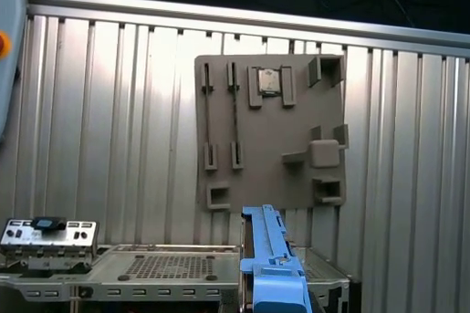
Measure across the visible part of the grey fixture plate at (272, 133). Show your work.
Actual size ≈ 20.3 cm
Edges: (197, 134), (348, 130)
Apparent size = √((348 − 197)² + (134 − 130)²) = 151 px
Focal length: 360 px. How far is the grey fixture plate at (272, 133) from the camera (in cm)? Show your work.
Depth = focal length × actual size ÷ apparent size = 360 × 20.3 ÷ 151 = 48.4 cm
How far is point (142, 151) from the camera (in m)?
0.494
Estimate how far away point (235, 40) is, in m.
0.514
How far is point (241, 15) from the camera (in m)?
0.511
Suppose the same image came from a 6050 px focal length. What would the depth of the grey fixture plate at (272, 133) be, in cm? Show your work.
Depth = focal length × actual size ÷ apparent size = 6050 × 20.3 ÷ 151 = 813.3 cm
